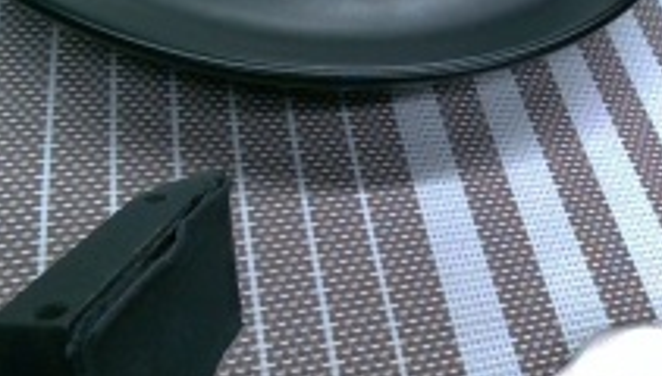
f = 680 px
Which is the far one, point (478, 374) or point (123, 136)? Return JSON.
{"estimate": "point (123, 136)"}

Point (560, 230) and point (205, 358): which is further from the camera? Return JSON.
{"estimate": "point (560, 230)"}

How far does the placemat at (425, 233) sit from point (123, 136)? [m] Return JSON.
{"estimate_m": 0.070}

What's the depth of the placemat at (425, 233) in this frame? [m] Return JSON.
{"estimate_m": 0.149}

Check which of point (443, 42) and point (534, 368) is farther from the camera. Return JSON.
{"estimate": "point (443, 42)"}

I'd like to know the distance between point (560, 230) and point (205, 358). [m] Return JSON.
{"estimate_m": 0.092}

